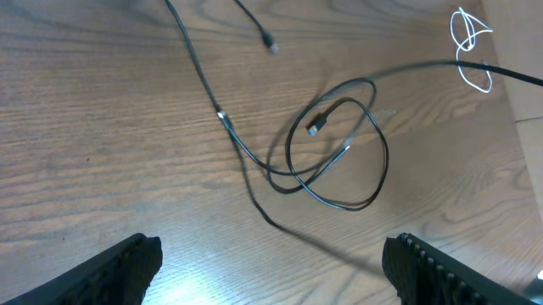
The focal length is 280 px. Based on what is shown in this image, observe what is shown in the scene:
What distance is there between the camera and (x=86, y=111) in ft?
0.995

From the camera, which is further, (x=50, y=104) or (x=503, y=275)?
(x=503, y=275)

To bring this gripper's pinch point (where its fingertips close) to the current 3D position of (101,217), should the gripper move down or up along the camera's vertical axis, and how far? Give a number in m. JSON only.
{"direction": "down", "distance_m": 0.037}

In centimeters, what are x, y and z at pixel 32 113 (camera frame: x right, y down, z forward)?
(-24.9, -4.1, 28.2)

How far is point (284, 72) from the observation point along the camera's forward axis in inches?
16.87

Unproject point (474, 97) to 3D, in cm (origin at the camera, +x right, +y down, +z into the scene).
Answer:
(49.3, -13.5, 67.0)

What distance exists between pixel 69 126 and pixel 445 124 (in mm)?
674

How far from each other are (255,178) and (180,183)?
10.1 centimetres

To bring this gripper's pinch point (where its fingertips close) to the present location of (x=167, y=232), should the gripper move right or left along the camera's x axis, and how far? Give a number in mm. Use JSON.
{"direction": "left", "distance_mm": 125}

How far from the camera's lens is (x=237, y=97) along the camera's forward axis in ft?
1.269

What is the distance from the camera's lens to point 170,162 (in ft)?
1.106

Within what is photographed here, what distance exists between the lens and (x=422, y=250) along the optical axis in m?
0.079

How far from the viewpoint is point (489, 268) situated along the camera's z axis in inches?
24.05

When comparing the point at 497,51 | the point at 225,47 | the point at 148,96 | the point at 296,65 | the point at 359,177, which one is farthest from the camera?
the point at 497,51

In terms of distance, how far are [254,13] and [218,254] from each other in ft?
1.144

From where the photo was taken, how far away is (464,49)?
2.219ft

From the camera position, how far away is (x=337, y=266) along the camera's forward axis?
0.428 m

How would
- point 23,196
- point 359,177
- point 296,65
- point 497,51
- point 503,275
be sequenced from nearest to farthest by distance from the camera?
point 23,196
point 296,65
point 359,177
point 503,275
point 497,51

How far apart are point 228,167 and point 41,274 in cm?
22.1

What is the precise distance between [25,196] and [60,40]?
0.559 feet

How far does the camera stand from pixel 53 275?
0.898ft

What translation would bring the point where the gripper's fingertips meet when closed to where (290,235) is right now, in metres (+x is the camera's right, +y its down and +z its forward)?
(0.025, 0.087, 0.303)

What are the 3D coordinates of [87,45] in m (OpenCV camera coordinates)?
(-0.212, -0.123, 0.312)

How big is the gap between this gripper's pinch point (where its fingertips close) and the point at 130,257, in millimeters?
44

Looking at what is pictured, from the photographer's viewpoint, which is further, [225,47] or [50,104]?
[225,47]

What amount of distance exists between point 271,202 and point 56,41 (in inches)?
12.51

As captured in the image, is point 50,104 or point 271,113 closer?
point 50,104
